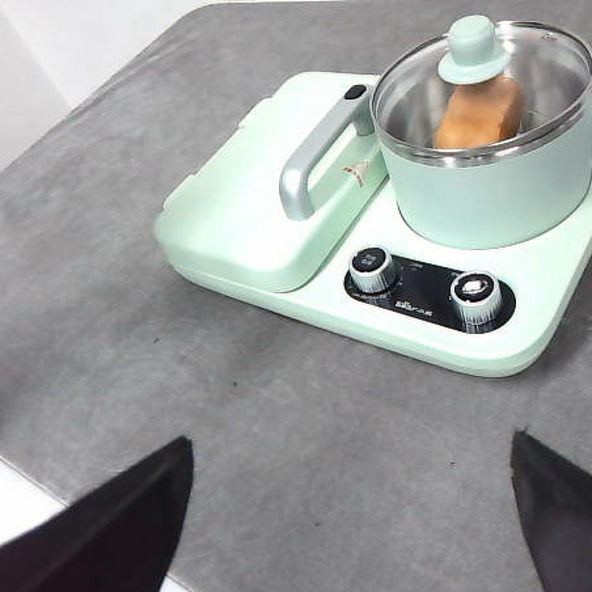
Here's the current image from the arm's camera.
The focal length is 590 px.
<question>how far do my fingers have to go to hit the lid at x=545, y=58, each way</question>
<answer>14.0 cm right, 8.8 cm up and 36.1 cm forward to reach the lid at x=545, y=58.</answer>
